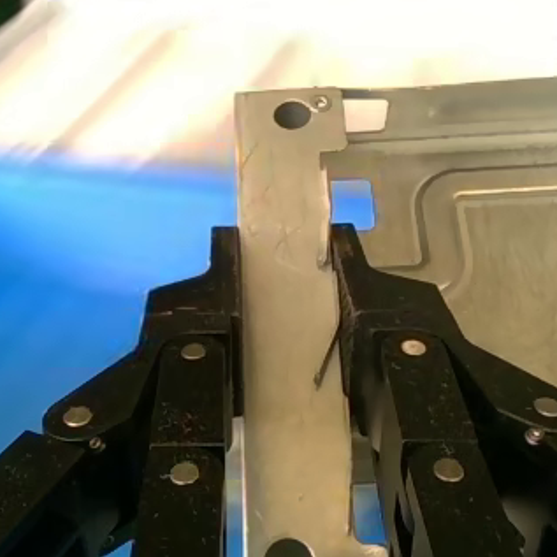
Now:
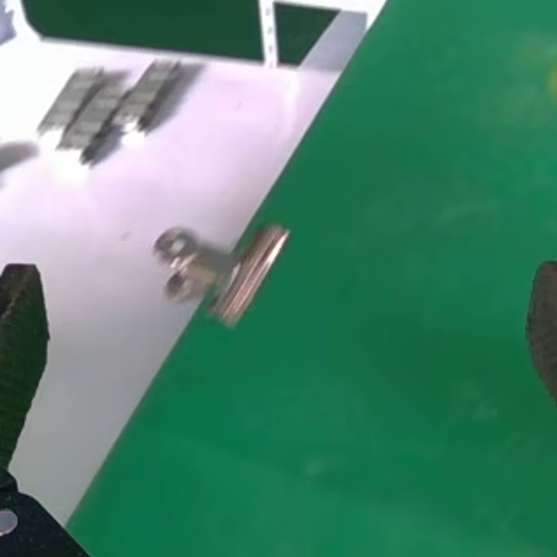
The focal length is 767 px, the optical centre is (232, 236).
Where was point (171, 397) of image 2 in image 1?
out of view
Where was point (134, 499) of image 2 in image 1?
out of view
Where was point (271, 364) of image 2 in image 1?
out of view
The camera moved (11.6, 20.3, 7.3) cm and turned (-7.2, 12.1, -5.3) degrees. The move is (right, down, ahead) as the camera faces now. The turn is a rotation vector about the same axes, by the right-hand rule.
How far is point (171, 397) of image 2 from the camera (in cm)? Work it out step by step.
Match in image 1: out of view, so can't triangulate
Depth ≈ 36.5 cm
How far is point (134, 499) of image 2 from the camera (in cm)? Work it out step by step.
Match in image 1: out of view, so can't triangulate
Depth ≈ 32.9 cm
